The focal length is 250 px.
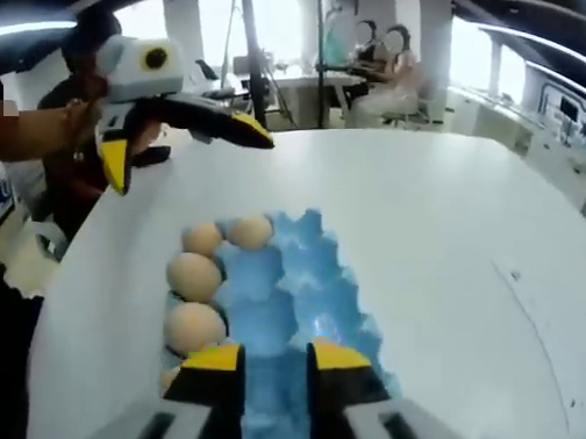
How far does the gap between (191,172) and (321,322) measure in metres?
0.353

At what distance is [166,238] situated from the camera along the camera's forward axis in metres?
0.264

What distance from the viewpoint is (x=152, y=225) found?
285mm

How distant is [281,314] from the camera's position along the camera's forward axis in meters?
0.161

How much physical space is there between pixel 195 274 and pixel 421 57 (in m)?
4.230

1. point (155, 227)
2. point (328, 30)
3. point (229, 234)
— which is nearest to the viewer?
point (229, 234)

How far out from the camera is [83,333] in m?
0.153

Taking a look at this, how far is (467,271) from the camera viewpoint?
0.709 ft

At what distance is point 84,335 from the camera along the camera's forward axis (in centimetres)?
15.2

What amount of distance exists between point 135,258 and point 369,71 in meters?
2.053

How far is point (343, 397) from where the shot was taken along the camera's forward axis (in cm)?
6.3

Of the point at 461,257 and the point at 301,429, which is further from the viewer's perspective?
the point at 461,257

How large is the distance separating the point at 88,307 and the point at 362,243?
307 millimetres

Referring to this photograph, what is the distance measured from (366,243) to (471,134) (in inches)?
120.51

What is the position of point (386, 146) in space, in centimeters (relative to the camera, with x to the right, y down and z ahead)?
(20.2, -15.6, 48.2)

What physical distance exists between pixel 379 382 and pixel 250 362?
0.287ft

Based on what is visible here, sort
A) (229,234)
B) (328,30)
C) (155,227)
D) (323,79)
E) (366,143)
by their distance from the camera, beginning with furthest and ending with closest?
(323,79) > (328,30) > (366,143) > (155,227) > (229,234)

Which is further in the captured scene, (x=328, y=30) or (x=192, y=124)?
(x=328, y=30)

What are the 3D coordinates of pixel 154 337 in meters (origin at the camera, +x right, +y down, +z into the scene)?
(-0.116, 0.100, 0.164)

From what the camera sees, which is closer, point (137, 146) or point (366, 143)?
point (137, 146)

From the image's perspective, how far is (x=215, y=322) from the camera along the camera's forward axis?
0.141 metres

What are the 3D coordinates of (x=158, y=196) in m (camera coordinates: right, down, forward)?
(-0.212, -0.038, 0.344)

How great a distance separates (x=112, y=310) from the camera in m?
0.180
